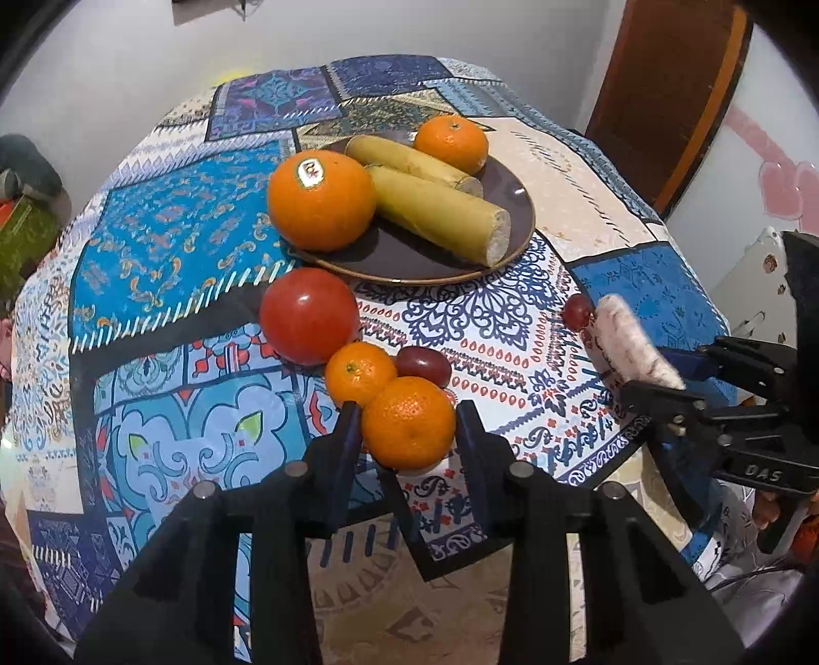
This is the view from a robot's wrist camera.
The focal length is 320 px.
Weighing the dark plate at (420, 256) against the small orange at (408, 423) for camera distance, the nearer is the small orange.
The red tomato at (308, 315) is roughly 0.047 meters across.
The distance between the lens and the dark red grape at (424, 364) is 0.147 meters.
